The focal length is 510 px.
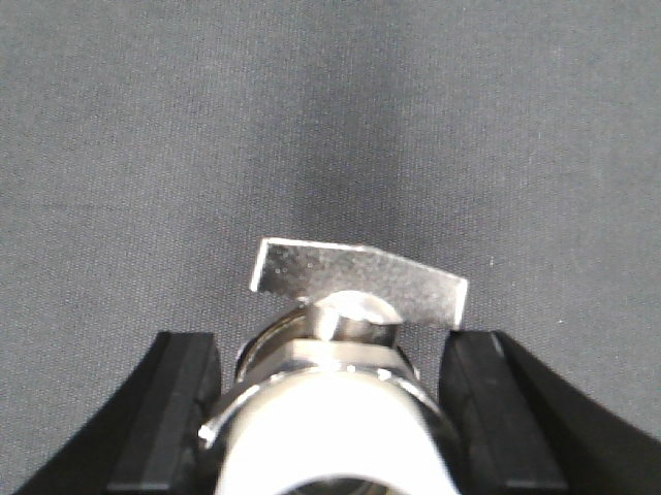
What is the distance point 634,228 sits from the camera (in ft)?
0.977

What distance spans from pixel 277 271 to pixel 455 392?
4.1 centimetres

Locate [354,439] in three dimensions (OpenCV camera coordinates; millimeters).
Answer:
(4, 32, 78)

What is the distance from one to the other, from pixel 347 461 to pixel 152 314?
23.5cm

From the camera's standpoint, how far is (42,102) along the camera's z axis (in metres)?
0.303

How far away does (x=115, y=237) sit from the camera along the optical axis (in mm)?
293

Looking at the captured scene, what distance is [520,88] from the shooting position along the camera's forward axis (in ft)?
1.022

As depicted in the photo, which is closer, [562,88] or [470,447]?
[470,447]

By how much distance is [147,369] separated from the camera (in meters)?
0.096

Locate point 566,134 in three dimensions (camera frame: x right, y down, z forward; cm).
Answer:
(14.1, -5.7, 30.6)

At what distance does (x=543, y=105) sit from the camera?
1.016 feet

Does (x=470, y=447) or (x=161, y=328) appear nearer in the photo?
(x=470, y=447)

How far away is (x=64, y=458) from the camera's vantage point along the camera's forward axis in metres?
0.074

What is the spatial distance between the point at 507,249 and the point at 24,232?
10.82 inches

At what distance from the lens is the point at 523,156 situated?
30.4cm

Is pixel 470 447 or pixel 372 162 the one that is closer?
pixel 470 447

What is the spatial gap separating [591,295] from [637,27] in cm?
17.0

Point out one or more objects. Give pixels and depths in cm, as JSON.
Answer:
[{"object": "valve", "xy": [331, 423], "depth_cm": 8.0}]
